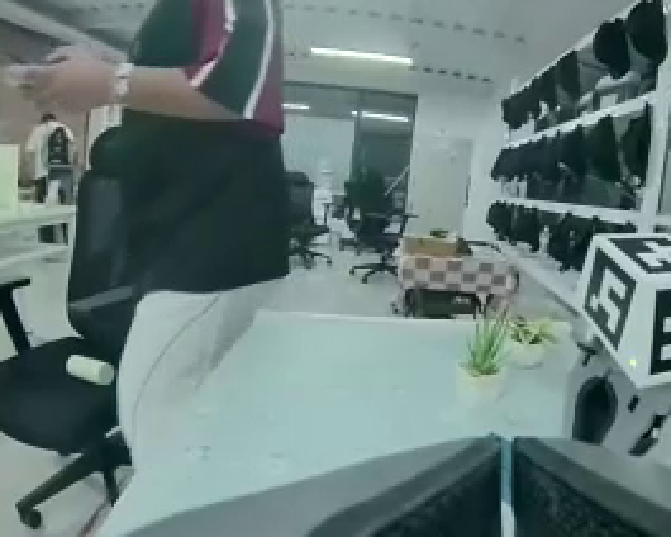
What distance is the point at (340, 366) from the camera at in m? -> 0.573 meters
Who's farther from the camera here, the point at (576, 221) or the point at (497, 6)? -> The point at (497, 6)
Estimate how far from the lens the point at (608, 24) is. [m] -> 1.059 meters
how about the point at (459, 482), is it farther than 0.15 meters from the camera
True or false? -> False
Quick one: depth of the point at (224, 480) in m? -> 0.352 meters
